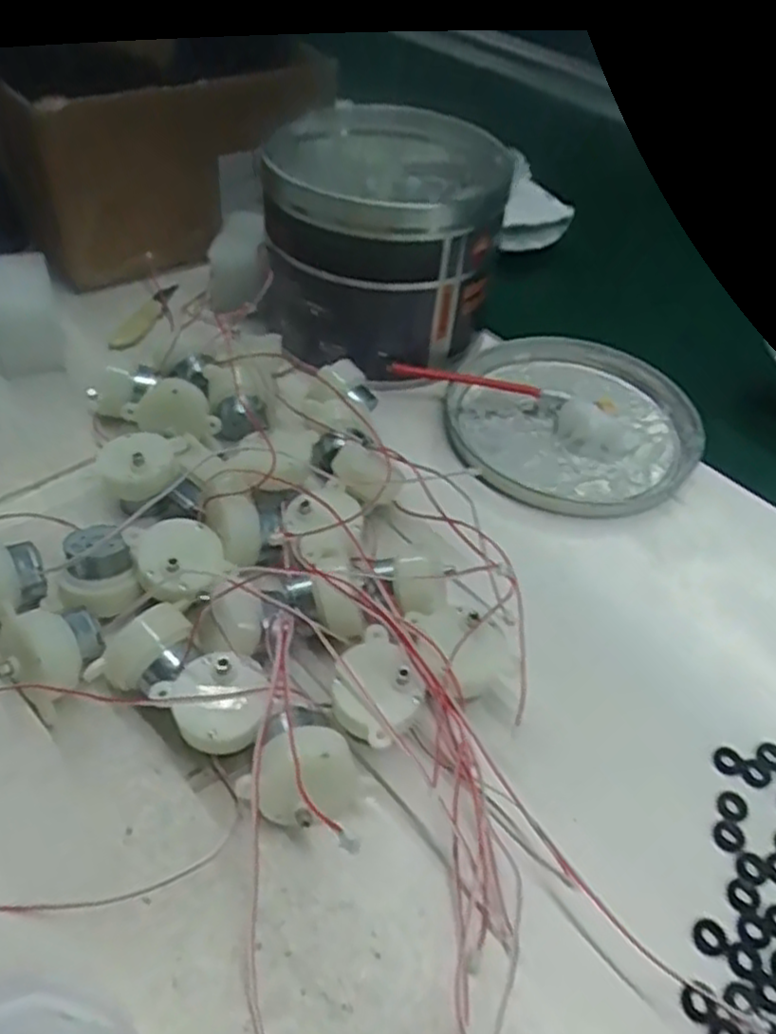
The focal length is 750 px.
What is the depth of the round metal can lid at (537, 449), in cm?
40.4
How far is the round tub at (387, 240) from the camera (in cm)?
42.6
